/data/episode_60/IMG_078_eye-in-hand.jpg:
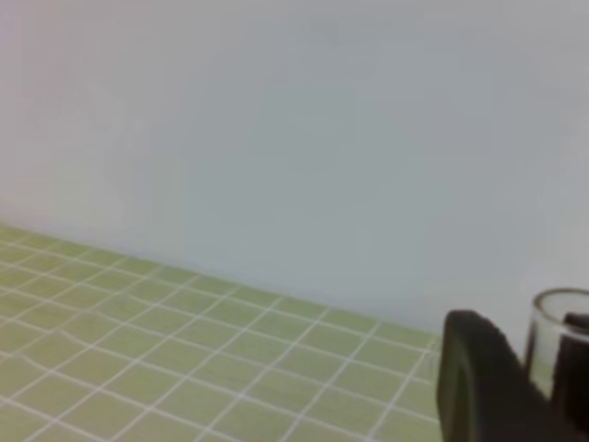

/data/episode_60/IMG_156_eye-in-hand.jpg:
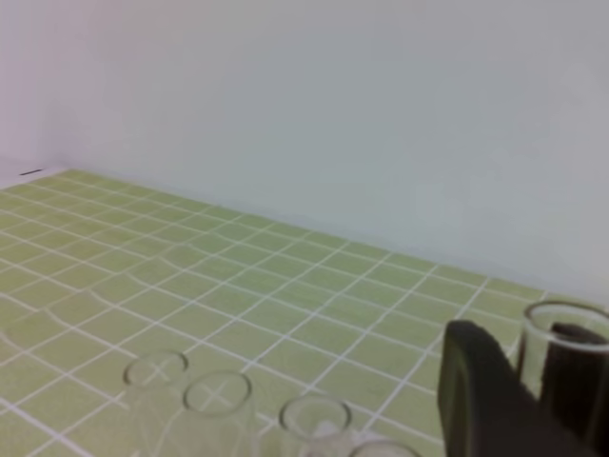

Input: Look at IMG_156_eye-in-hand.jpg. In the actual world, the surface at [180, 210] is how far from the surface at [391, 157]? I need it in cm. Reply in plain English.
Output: They're about 26.6cm apart.
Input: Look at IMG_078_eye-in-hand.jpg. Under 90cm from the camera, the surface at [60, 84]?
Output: Yes
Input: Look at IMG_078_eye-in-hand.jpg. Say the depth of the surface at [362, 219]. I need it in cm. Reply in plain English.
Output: Roughly 54.4cm.
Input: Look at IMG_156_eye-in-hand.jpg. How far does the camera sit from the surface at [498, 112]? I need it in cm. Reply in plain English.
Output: About 48.3cm.
